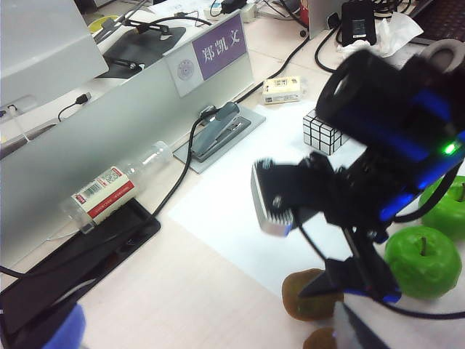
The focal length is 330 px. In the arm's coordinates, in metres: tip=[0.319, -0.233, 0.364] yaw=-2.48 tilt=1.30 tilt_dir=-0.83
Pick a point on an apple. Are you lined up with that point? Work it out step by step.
Apple: pixel (422, 257)
Going straight down, the gripper lands: below the picture
Error right in the picture ≈ 0.141 m
Error up in the picture ≈ 0.154 m
Picture right, in the arm's axes = (cos(yaw), sin(yaw)) = (cos(-2.48), sin(-2.48)) = (-0.789, -0.614)
Picture up, in the arm's axes = (-sin(yaw), cos(yaw)) = (0.614, -0.789)
Move = error right × picture right + error up × picture up = 0.141 × (-0.789, -0.614) + 0.154 × (0.614, -0.789) = (-0.017, -0.208) m
Goal = tip + move = (0.319, -0.233) + (-0.017, -0.208) = (0.302, -0.441) m
Distance to move = √((-0.017)² + (-0.208)²) = 0.209 m
Lined up (within 0.02 m)? 0.209 ≥ 0.02, so no
